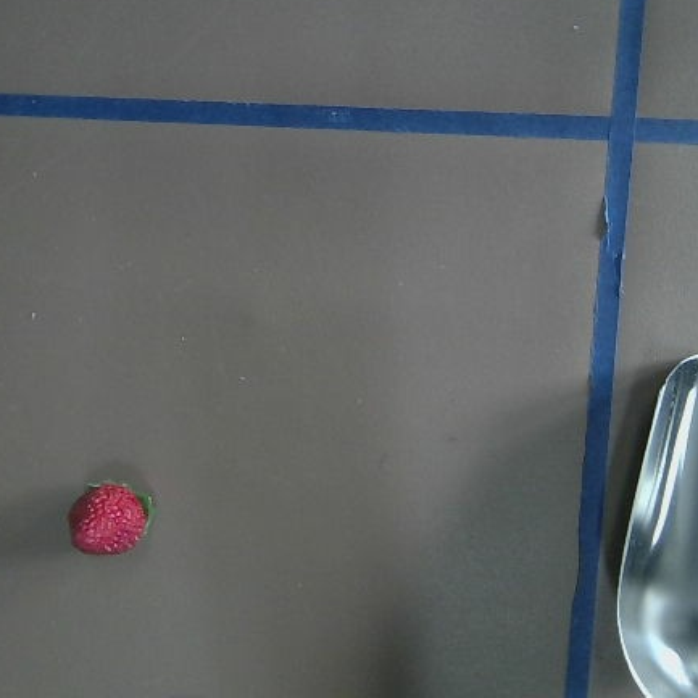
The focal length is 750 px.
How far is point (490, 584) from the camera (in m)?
0.332
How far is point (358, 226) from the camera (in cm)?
32.7
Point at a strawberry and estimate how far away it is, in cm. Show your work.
Location: (112, 516)
Edges: (68, 517), (150, 517)
Apparent size = 150 - 68 = 82 px
Actual size ≈ 3.5 cm
Distance from the camera = focal length · actual size / apparent size = 750 · 3.5 / 82 = 32.0 cm
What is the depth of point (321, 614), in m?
0.339
